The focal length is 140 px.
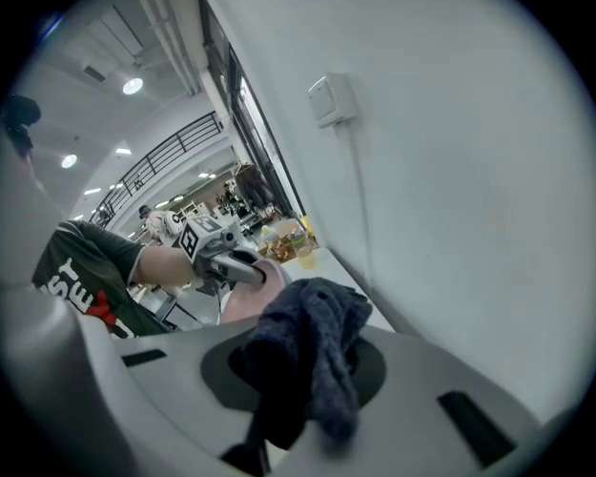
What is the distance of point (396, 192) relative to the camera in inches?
8.70

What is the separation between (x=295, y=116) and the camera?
0.354 metres

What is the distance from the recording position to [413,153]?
6.04 inches

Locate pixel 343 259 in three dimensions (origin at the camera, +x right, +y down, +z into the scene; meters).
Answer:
(0.198, 0.093, 0.601)

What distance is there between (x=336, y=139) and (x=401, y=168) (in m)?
0.170

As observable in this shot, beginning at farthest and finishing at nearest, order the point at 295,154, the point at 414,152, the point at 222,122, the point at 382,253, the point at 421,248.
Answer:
the point at 222,122 → the point at 295,154 → the point at 382,253 → the point at 421,248 → the point at 414,152

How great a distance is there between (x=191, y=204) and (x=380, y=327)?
5701 millimetres

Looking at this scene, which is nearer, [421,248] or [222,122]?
[421,248]

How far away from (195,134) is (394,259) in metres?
5.540

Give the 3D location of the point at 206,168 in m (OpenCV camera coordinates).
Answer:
(-3.029, -2.327, 4.020)

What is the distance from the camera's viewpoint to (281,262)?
2.465 feet

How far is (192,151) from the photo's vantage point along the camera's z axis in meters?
3.416

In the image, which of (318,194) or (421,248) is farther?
(318,194)

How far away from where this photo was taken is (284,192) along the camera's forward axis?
2301mm

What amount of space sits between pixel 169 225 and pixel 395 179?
9.755 ft

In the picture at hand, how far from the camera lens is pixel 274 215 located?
325.2 centimetres

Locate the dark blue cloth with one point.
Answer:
(307, 359)

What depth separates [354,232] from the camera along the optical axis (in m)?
0.427
